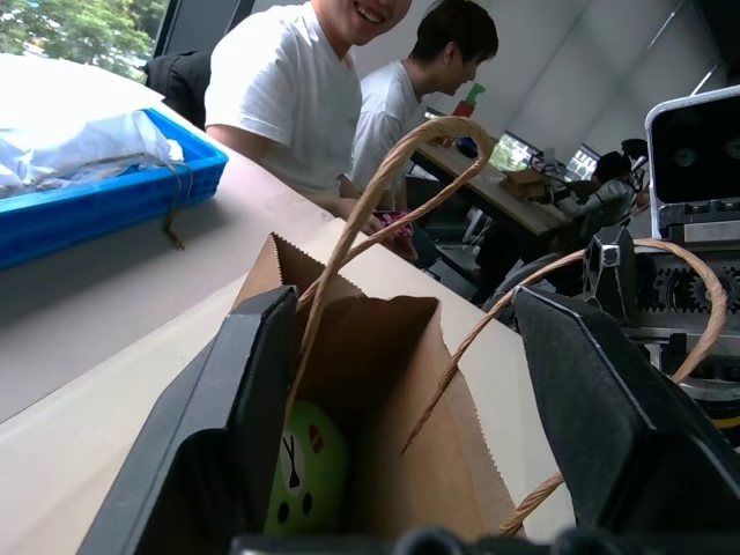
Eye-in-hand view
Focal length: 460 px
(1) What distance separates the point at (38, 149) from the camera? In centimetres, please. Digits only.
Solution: 32.5
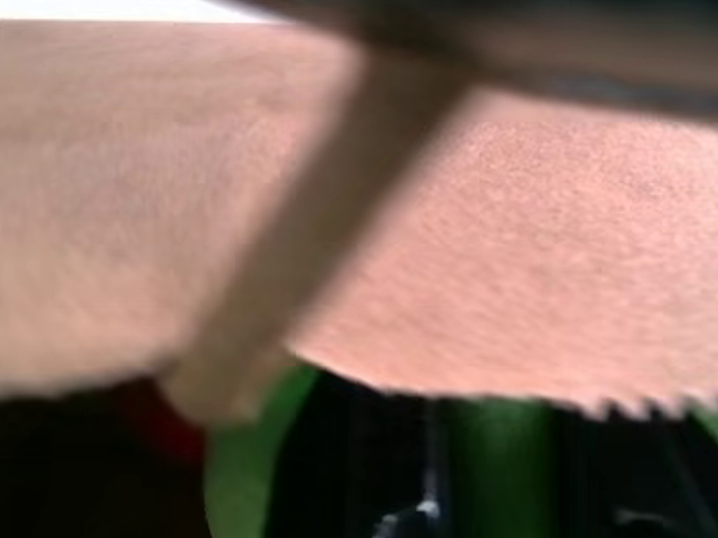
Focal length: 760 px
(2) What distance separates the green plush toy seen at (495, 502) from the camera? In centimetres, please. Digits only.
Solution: 6.5
